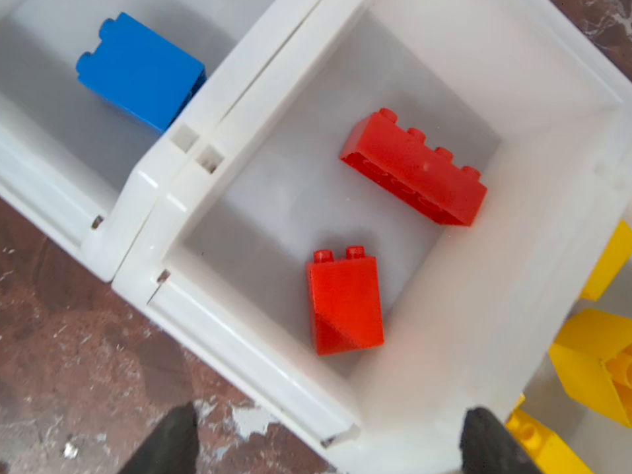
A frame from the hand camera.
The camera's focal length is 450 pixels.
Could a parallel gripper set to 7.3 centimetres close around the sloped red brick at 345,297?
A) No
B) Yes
B
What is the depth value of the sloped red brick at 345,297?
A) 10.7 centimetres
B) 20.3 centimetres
B
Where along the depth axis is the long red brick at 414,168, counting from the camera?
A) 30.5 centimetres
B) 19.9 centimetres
B
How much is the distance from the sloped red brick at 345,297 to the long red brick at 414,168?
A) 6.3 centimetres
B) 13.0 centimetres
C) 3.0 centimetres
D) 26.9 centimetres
A
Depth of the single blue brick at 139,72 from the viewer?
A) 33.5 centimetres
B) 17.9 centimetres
B
